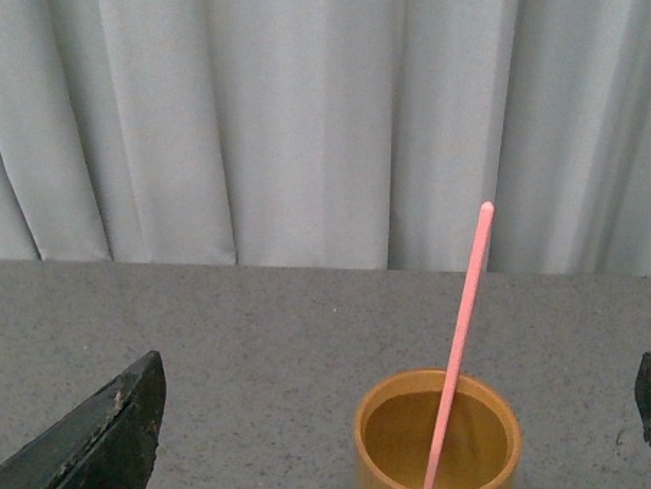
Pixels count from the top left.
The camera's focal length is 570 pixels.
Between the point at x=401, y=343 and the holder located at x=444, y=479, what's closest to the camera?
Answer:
holder located at x=444, y=479
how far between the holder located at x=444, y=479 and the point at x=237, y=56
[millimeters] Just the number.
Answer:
410
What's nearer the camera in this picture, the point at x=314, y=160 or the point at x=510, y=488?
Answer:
point at x=510, y=488
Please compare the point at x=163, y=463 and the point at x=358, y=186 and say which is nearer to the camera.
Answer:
point at x=163, y=463
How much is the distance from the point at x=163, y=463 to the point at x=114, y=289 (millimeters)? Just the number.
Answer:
241
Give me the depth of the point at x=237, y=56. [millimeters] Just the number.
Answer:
546
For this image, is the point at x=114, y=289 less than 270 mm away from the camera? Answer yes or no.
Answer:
no
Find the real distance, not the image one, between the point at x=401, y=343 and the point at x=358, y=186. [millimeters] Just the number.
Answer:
166
